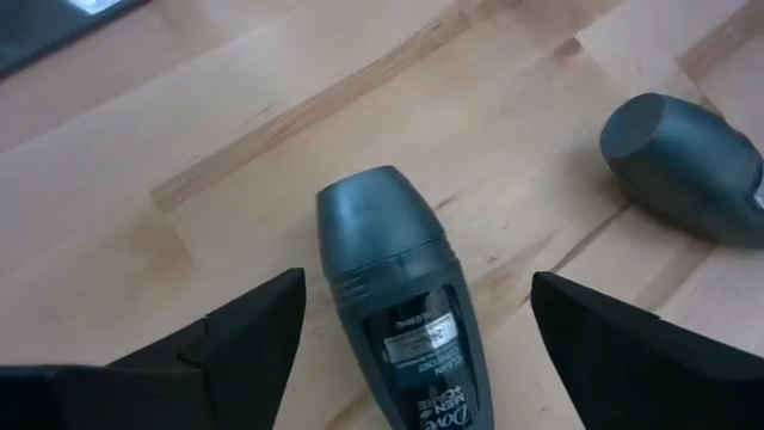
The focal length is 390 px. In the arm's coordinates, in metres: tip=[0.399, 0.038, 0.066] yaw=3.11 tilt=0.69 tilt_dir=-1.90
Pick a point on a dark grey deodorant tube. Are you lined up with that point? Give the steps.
Dark grey deodorant tube: at (388, 258)
Spot straight below the gripper: (412, 290)
Offset right in the picture ≈ -0.008 m
Offset up in the picture ≈ 0.009 m
Picture right, in the arm's axes = (cos(yaw), sin(yaw)) = (cos(3.11), sin(3.11)) = (-1.000, 0.032)
Picture up, in the arm's axes = (-sin(yaw), cos(yaw)) = (-0.032, -1.000)
Move = offset right · picture right + offset up · picture up = -0.008 · (-1.000, 0.032) + 0.009 · (-0.032, -1.000) = (0.008, -0.009) m
New position = tip + move = (0.399, 0.038) + (0.008, -0.009) = (0.407, 0.029) m
Length of the move = √(0.008² + (-0.009)²) = 0.012 m
Lined up (within 0.02 m)? 0.012 < 0.02, so yes
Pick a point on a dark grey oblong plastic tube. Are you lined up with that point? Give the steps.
Dark grey oblong plastic tube: at (683, 160)
Spot straight below the gripper: (412, 290)
Offset right in the picture ≈ 0.111 m
Offset up in the picture ≈ 0.054 m
Picture right, in the arm's axes = (cos(yaw), sin(yaw)) = (cos(3.11), sin(3.11)) = (-1.000, 0.032)
Picture up, in the arm's axes = (-sin(yaw), cos(yaw)) = (-0.032, -1.000)
Move = offset right · picture right + offset up · picture up = 0.111 · (-1.000, 0.032) + 0.054 · (-0.032, -1.000) = (-0.113, -0.050) m
New position = tip + move = (0.399, 0.038) + (-0.113, -0.050) = (0.286, -0.012) m
Length of the move = √((-0.113)² + (-0.050)²) = 0.124 m
Lined up (within 0.02 m)? 0.124 ≥ 0.02, so no
